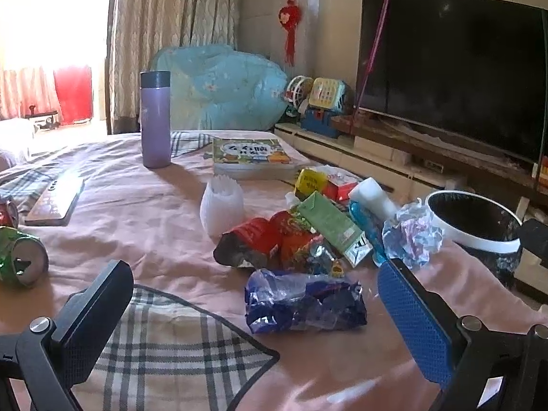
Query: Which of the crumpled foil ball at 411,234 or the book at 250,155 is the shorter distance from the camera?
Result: The crumpled foil ball
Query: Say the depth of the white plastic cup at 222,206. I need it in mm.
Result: 387 mm
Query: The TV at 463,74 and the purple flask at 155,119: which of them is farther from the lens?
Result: The TV
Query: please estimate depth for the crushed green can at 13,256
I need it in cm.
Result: 23.1 cm
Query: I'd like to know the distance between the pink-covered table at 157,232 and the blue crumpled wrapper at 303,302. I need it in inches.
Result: 9.4 in
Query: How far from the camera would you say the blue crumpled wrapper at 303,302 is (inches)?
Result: 9.2 in
